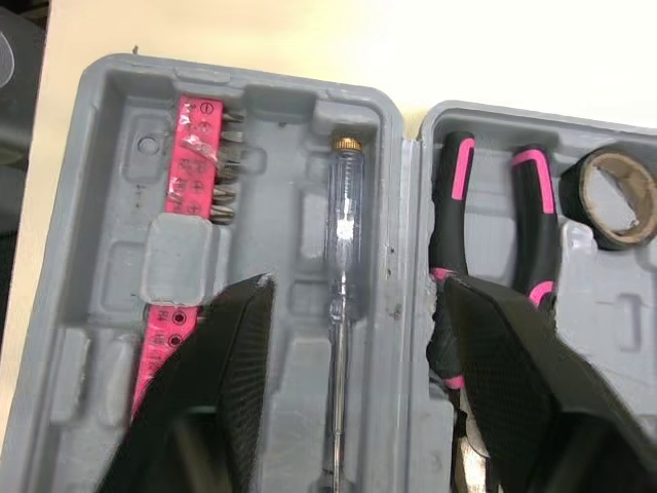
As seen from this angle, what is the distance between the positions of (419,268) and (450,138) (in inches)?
2.20

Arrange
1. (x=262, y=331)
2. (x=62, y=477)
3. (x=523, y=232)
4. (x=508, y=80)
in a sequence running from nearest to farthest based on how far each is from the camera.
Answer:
(x=262, y=331) → (x=62, y=477) → (x=523, y=232) → (x=508, y=80)

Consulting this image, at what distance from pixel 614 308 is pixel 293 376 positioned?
0.138m

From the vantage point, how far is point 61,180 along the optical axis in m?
0.134

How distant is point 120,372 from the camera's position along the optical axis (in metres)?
0.130

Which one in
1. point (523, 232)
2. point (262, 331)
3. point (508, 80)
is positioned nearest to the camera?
point (262, 331)

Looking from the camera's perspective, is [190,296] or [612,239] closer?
[190,296]

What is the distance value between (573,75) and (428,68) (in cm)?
7.5

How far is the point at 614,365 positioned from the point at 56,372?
207mm

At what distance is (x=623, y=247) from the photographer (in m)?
0.164

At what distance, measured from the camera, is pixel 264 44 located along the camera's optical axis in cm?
17.7

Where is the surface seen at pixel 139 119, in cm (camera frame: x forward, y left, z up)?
(15.8, 7.5, 5.1)

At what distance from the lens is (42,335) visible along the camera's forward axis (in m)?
0.126

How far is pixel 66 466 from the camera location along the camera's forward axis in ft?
0.425

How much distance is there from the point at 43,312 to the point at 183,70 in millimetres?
95

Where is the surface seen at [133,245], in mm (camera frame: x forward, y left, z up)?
(150, 73, 1)

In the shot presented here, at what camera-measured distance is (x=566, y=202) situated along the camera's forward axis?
170 mm

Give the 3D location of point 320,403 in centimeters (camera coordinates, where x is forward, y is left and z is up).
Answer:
(13.7, 0.3, -5.3)

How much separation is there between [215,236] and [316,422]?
73 millimetres

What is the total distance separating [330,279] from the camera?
149mm

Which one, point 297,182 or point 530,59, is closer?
point 297,182

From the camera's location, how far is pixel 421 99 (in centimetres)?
18.3

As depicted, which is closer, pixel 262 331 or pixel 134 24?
pixel 262 331
